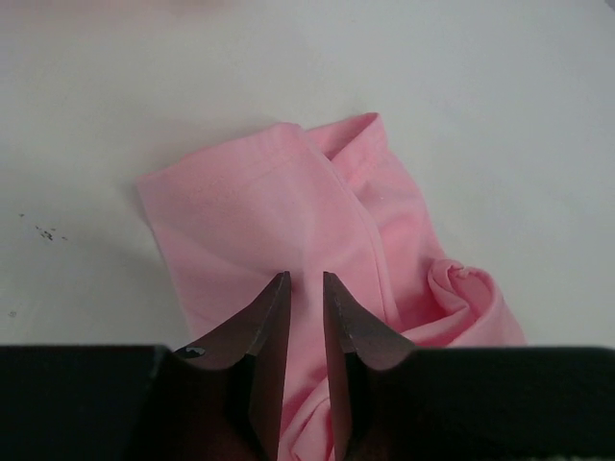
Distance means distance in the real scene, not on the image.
<question>Let me check the distance from the point at (x=63, y=44) to the point at (x=513, y=328).</question>
<answer>29.3cm</answer>
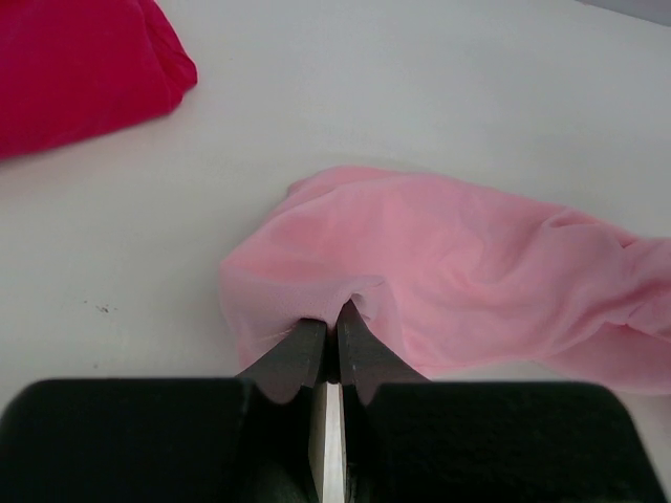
<question>Let me check the distance from the point at (x=546, y=261) to the point at (x=244, y=307).</question>
<answer>23.8cm</answer>
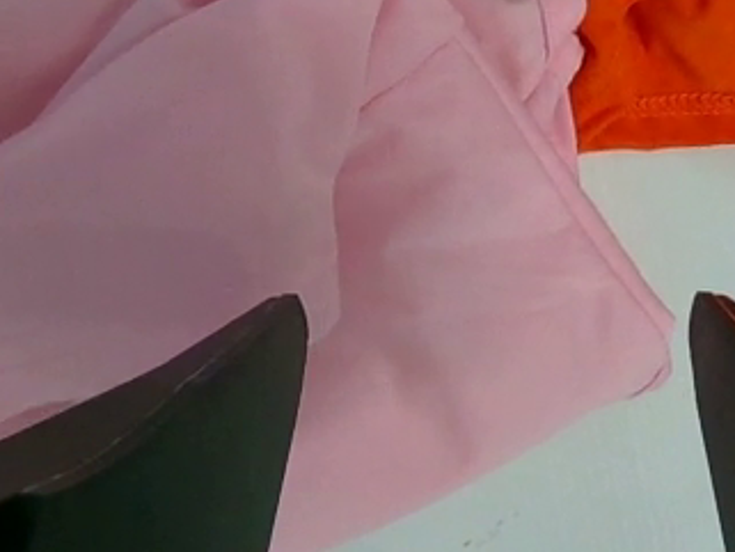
<question>Let me check the distance from the point at (x=484, y=49) to the point at (x=220, y=360).</question>
<answer>14.0cm</answer>
